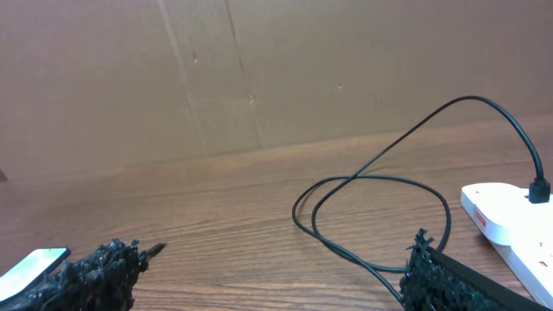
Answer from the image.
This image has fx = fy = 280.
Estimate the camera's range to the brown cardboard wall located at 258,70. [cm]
58.8
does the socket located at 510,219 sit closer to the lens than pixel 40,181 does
Yes.
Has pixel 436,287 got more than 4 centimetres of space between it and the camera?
Yes.
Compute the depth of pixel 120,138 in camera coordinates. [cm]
71.8
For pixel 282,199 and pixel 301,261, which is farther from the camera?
pixel 282,199
